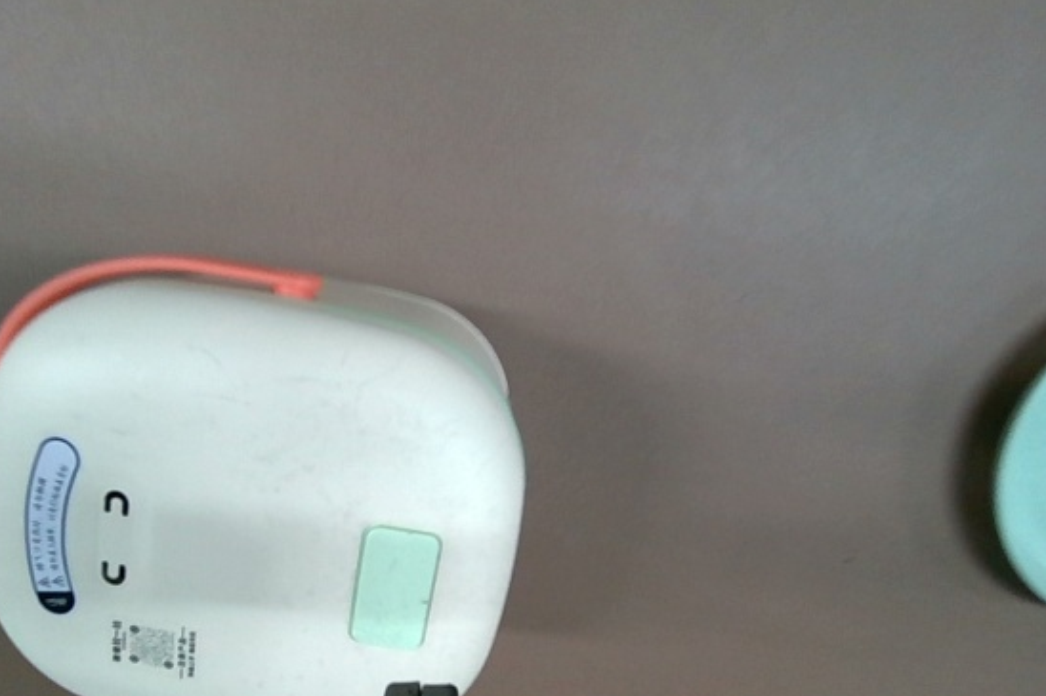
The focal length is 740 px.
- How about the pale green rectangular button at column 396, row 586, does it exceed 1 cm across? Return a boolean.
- true
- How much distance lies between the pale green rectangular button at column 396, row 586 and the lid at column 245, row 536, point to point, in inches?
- Straight line: 2.1 in.
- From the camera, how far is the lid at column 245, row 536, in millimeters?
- About 241 mm from the camera.
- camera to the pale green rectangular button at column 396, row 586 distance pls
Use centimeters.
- Approximately 24.7 cm.
